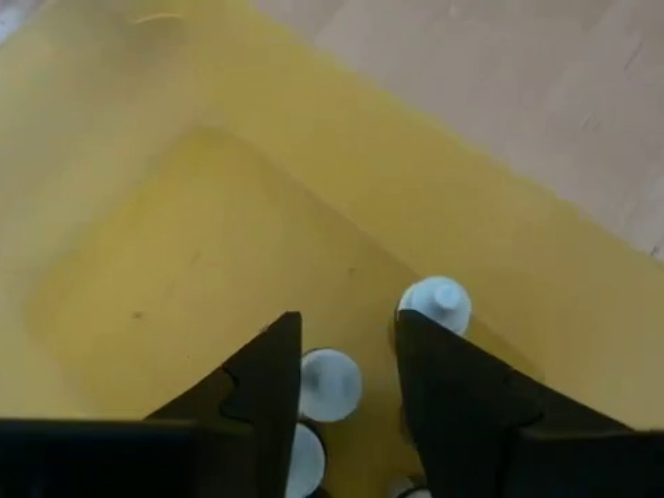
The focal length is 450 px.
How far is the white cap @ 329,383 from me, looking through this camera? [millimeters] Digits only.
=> 110
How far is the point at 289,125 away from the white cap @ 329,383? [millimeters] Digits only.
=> 113
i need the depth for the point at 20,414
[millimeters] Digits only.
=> 144
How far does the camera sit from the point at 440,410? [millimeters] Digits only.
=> 79
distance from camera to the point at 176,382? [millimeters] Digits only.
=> 148
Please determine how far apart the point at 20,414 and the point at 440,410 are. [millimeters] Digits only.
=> 145
